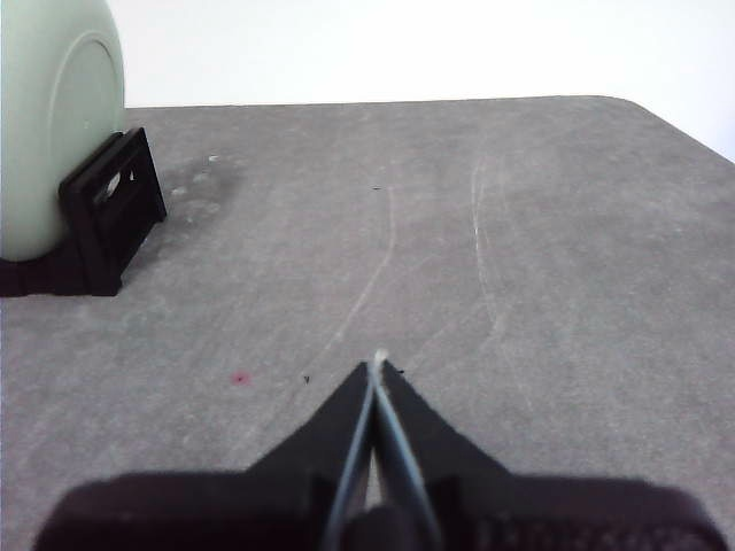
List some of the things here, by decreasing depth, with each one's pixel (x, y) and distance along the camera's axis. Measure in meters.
black plastic stand: [111, 202]; 0.359 m
light green plastic container: [62, 77]; 0.299 m

